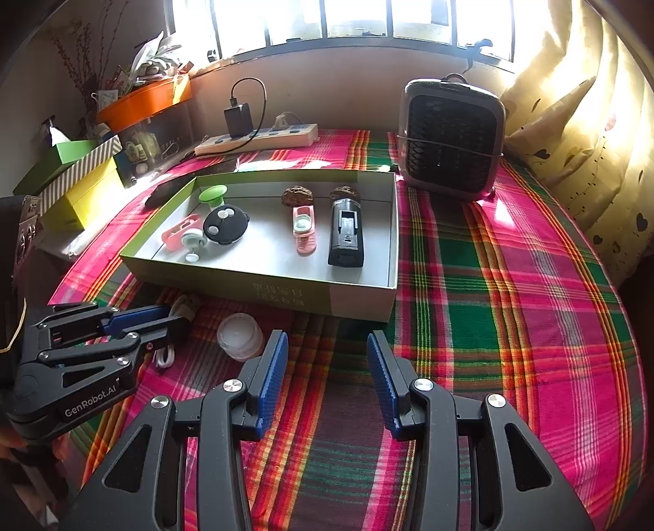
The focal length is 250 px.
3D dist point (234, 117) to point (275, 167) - 18.5cm
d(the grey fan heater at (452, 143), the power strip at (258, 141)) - 34.1cm
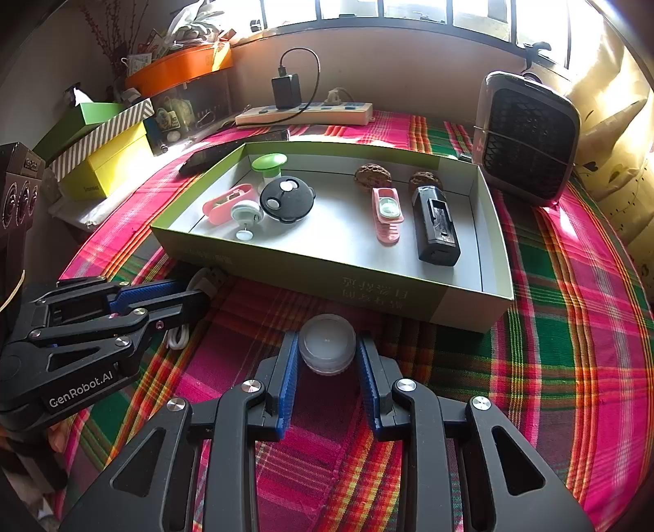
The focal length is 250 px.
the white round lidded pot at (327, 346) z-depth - 11.1cm
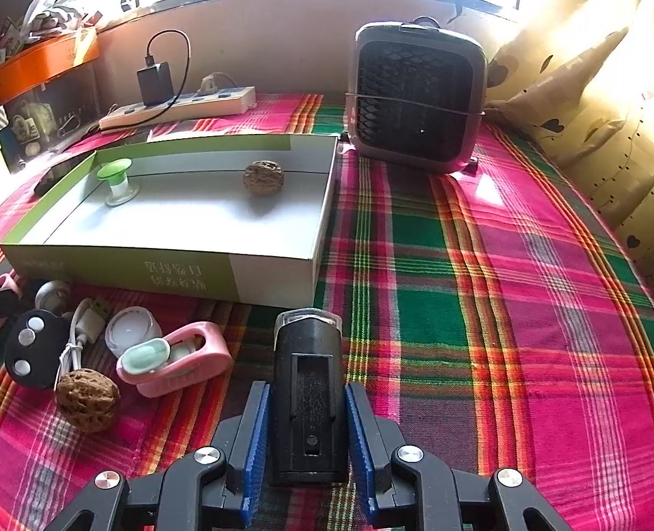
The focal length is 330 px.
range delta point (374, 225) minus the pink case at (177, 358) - 10.0cm
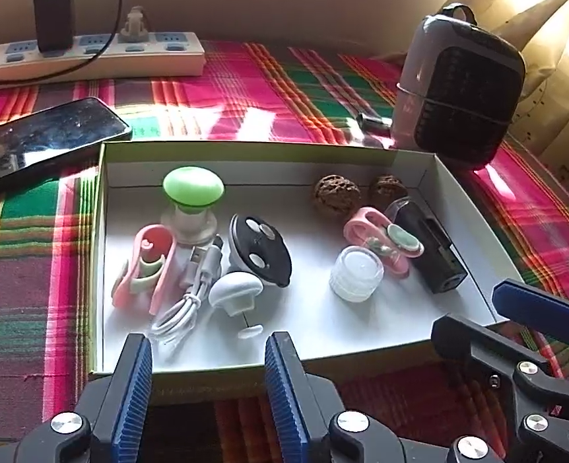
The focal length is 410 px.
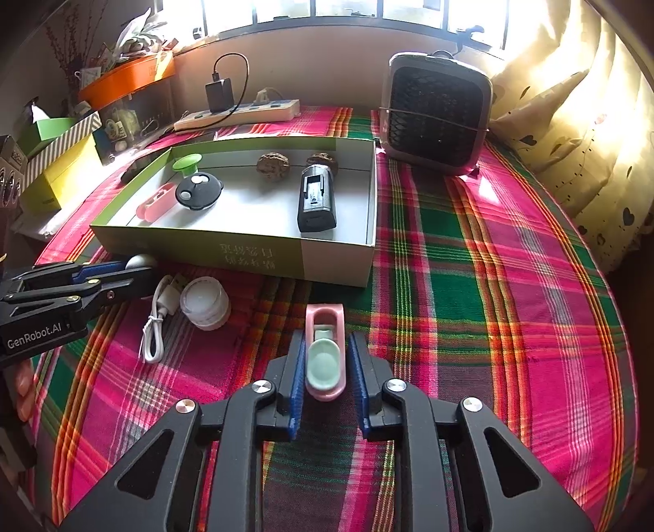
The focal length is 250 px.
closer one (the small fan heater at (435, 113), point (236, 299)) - point (236, 299)
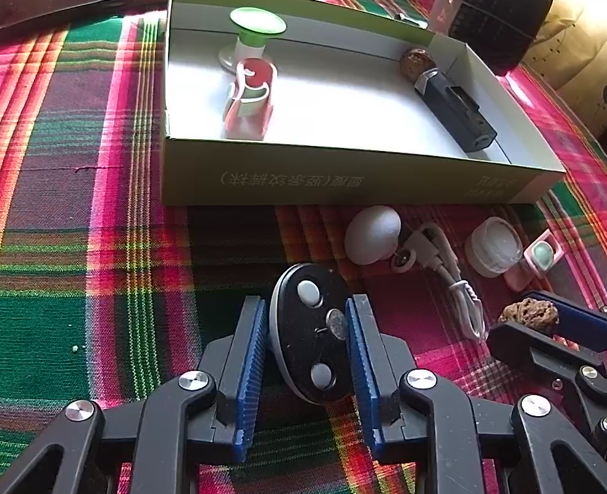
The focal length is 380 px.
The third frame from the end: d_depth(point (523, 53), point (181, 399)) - 41.3cm
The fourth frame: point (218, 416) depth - 16.1cm
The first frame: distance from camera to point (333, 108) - 48.0cm
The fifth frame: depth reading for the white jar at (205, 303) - 12.5cm
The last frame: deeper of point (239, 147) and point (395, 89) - point (395, 89)
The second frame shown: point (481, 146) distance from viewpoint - 20.0cm
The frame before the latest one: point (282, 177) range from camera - 22.3cm
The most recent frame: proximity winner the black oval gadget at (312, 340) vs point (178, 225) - the black oval gadget at (312, 340)
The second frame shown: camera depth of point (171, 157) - 38.4cm
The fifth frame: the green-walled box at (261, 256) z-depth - 14.1cm
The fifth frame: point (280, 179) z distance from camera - 22.5cm
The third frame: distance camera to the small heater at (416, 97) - 24.3cm
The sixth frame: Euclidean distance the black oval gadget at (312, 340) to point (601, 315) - 14.1cm
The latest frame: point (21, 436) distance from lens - 8.3cm
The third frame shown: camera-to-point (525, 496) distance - 5.4cm
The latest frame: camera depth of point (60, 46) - 17.0cm
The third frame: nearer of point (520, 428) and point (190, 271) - point (520, 428)
